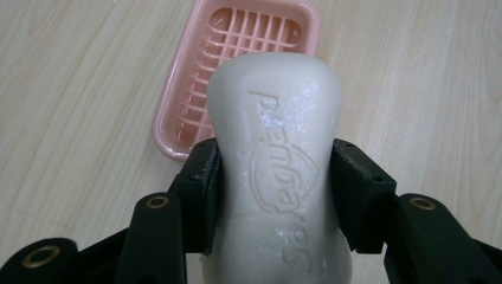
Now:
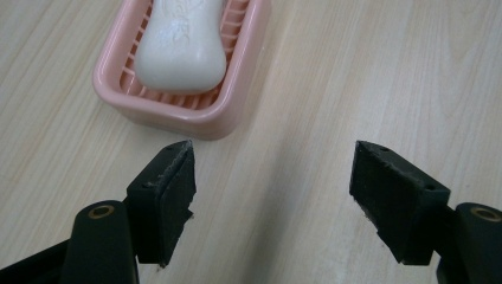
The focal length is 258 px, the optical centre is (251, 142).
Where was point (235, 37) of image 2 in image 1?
hidden
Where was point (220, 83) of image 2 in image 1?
hidden
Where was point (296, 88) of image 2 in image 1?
[342, 131]
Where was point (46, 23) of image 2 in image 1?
[88, 63]
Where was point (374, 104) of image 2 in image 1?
[418, 147]
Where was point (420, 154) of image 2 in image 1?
[464, 196]
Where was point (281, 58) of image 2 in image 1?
hidden
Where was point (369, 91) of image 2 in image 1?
[413, 134]
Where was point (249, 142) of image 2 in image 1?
hidden
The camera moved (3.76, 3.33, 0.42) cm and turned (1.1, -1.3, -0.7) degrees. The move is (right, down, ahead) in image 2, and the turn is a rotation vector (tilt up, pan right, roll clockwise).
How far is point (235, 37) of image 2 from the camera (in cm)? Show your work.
Match in image 1: hidden, so can't triangulate
Depth ≈ 16.6 cm
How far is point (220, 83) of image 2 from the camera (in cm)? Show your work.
Match in image 1: hidden, so can't triangulate
Depth ≈ 14.5 cm
